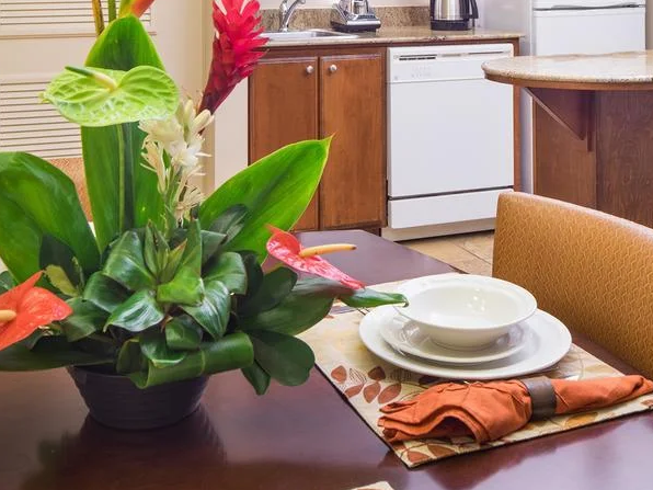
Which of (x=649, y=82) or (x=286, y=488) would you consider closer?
(x=286, y=488)

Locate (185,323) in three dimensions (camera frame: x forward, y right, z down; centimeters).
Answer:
(80, -12, 7)

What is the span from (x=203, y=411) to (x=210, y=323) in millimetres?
183

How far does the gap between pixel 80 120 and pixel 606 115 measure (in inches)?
100

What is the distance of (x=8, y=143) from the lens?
3.78 m

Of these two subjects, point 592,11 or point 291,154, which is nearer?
point 291,154

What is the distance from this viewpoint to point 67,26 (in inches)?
149

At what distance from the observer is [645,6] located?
4898 millimetres

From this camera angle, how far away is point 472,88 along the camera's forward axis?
4.58 meters

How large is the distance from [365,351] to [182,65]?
10.3 feet

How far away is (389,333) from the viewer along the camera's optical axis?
3.56 ft

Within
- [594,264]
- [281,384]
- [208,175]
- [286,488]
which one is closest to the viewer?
[286,488]

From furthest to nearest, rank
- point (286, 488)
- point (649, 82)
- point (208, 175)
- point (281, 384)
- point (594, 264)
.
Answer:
point (208, 175) > point (649, 82) > point (594, 264) > point (281, 384) > point (286, 488)

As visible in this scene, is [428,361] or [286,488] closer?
[286,488]

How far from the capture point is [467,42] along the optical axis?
4540mm

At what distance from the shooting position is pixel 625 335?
120cm

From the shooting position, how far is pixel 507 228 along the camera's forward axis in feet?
4.84

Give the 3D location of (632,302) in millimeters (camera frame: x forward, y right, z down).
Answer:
(1185, 391, 73)

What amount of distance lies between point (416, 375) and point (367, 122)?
138 inches

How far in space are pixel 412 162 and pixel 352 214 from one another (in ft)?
1.27

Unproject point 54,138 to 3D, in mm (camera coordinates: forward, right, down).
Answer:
(3849, -1134, -443)

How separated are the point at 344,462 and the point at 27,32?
3.32m

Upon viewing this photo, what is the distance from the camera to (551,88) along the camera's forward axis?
276 centimetres
